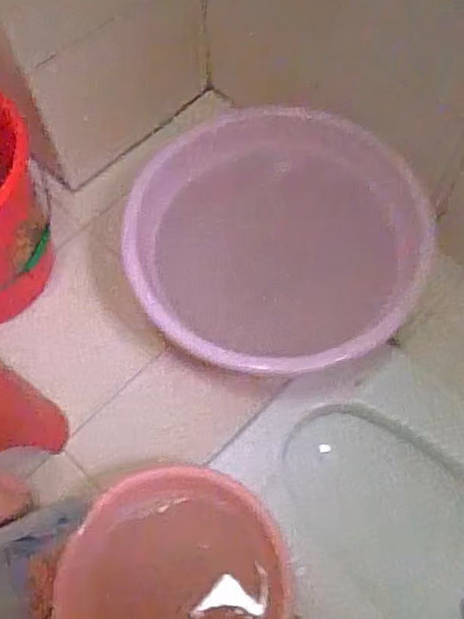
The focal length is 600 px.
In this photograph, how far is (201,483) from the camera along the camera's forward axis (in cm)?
84.2

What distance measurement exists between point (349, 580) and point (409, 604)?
0.10m

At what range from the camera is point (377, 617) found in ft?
3.12

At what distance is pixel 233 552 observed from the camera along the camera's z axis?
832 millimetres

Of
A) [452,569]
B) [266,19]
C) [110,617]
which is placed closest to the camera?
[110,617]

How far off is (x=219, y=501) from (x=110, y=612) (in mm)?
208

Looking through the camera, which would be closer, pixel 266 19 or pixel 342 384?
pixel 342 384

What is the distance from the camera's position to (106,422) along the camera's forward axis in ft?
3.24

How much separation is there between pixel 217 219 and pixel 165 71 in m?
0.62

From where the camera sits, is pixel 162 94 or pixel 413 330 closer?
pixel 413 330

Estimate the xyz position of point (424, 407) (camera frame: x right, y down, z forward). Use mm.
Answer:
(312, 158, 971)

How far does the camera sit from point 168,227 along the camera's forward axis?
3.617 ft

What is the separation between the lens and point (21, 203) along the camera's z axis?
2.996 feet

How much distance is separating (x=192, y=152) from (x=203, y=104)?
0.27 m

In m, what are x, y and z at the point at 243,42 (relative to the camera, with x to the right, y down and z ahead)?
(0.025, -0.589, 1.309)

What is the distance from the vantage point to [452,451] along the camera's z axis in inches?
37.85

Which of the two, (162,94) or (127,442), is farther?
(162,94)

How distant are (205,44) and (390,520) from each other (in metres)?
1.07

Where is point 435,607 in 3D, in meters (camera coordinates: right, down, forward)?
(0.314, 0.460, 0.938)

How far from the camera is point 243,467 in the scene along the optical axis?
97.8 centimetres

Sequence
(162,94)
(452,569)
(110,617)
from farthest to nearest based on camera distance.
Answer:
1. (162,94)
2. (452,569)
3. (110,617)

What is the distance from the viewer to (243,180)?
1.04 metres

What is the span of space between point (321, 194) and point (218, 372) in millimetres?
348
